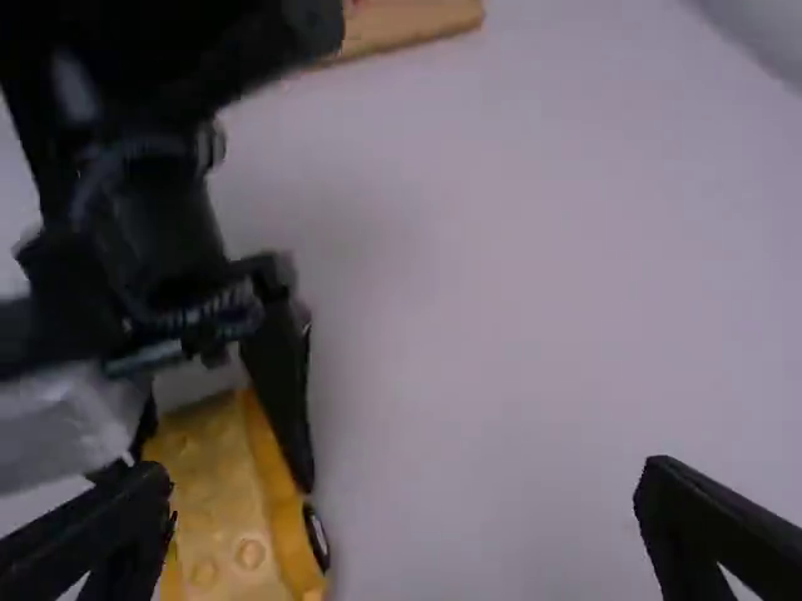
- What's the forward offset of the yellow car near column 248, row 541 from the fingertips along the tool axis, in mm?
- 51 millimetres
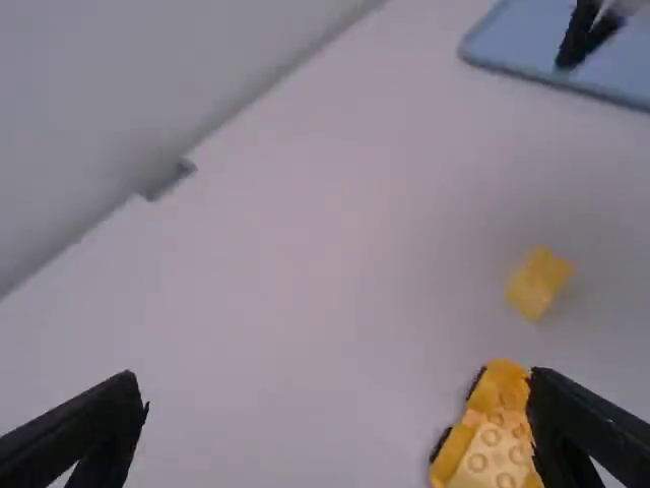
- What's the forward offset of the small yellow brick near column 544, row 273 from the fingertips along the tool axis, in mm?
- 192 millimetres
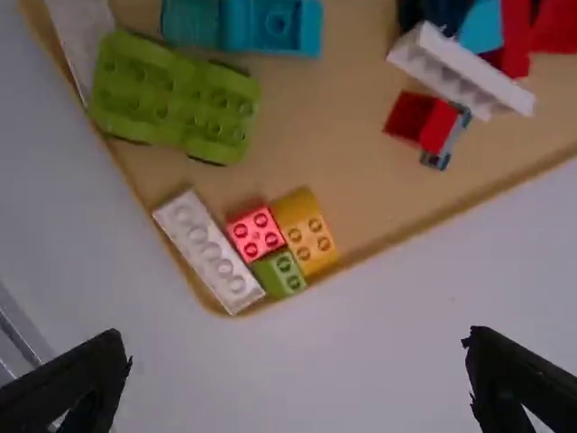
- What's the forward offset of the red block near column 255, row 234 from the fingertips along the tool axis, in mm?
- 152 millimetres
